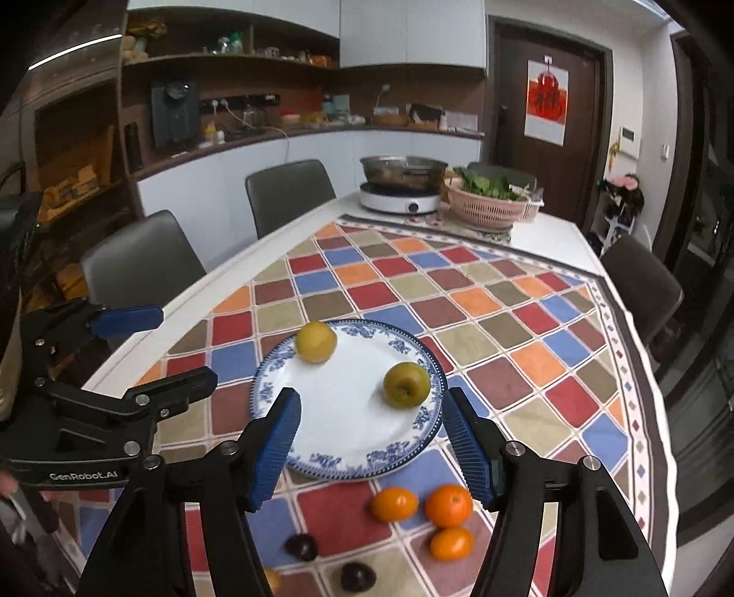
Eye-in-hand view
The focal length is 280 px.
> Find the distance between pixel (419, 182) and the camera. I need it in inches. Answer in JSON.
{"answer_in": 27.1}
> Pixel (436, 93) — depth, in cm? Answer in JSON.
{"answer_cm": 153.2}
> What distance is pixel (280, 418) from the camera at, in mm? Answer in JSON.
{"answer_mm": 97}
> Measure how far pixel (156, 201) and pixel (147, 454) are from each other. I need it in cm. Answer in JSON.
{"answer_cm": 100.8}
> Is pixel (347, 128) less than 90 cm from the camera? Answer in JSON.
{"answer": false}
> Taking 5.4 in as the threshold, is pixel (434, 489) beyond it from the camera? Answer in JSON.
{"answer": true}
